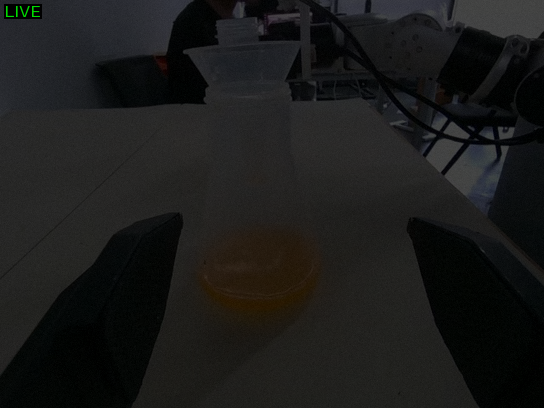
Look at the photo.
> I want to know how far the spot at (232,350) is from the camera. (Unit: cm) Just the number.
18.0
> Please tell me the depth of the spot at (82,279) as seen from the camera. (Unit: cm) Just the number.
6.3
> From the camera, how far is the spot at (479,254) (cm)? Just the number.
7.0
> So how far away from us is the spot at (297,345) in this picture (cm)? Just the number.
18.2
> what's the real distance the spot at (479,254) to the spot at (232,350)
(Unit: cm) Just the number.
14.5
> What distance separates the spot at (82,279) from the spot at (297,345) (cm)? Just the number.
14.4
